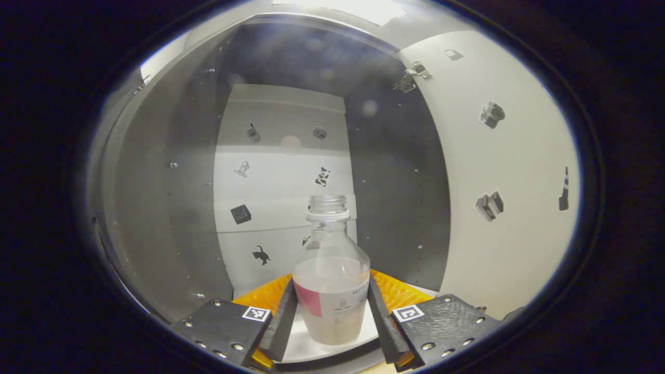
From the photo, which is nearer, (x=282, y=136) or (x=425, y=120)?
(x=425, y=120)

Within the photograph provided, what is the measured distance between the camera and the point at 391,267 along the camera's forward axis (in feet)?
0.339

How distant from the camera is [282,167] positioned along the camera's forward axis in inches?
4.60

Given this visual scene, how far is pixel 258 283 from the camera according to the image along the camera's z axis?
0.097m

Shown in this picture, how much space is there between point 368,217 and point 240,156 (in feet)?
0.356

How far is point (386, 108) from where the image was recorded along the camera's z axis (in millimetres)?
100

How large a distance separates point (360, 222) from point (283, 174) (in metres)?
0.076

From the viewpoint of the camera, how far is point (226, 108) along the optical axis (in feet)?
0.319

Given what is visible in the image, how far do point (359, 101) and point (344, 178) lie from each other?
0.080 metres

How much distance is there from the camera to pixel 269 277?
0.334 feet

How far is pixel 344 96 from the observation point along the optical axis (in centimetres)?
14.6

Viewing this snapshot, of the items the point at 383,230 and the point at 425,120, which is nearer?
the point at 425,120

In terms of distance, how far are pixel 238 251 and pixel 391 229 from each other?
10.6 centimetres

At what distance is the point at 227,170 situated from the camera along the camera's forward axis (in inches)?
3.81

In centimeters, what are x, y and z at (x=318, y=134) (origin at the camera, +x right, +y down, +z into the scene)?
(-1.1, -5.4, 13.4)

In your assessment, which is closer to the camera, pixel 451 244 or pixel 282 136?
pixel 451 244

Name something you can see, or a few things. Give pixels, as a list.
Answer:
- clear uncapped bottle (330, 280)
- white cabinet floor (306, 350)
- open cabinet door (511, 172)

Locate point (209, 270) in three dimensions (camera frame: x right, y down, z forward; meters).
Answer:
(-0.061, 0.046, 0.057)
